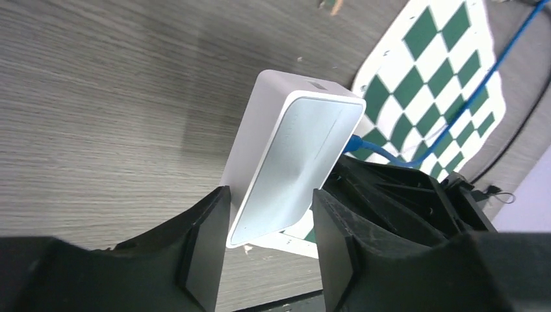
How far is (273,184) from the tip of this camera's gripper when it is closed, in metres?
0.004

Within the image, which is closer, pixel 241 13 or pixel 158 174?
pixel 241 13

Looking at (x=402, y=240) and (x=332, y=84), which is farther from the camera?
(x=332, y=84)

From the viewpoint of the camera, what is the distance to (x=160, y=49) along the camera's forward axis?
0.525 feet

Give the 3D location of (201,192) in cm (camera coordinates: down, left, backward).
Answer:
(2.9, 5.9, -22.3)

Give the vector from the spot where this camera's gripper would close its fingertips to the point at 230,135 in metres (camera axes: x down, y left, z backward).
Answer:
(-0.034, 0.030, -0.063)

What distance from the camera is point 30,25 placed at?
129 millimetres

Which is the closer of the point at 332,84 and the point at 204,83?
the point at 332,84

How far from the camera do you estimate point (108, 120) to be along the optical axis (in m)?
0.16

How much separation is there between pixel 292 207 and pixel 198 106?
0.298 ft

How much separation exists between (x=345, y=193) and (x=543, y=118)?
0.61m

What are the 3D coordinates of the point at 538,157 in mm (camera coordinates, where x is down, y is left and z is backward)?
(2, -652, -688)

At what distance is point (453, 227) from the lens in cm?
17.2

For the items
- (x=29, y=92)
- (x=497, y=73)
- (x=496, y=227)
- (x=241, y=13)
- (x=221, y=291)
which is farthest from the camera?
(x=496, y=227)

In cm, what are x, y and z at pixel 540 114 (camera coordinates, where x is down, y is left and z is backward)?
(-8.1, -51.3, -53.9)

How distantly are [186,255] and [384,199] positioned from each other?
0.487 ft

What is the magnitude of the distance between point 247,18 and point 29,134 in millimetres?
139

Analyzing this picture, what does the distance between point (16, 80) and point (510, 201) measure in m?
1.00

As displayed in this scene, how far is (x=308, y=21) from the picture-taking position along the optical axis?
7.80 inches

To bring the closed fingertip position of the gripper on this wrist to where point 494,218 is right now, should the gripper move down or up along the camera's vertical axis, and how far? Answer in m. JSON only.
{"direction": "down", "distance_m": 0.157}

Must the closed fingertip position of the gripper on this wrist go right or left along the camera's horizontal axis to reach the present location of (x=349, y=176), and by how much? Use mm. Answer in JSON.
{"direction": "right", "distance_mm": 57}

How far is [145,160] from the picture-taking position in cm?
18.8

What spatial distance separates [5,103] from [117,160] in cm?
6.0

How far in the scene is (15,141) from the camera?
0.15 metres

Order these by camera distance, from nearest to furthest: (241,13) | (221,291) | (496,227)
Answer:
1. (241,13)
2. (221,291)
3. (496,227)

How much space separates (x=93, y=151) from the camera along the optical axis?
0.17 meters

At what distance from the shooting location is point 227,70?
0.611 ft
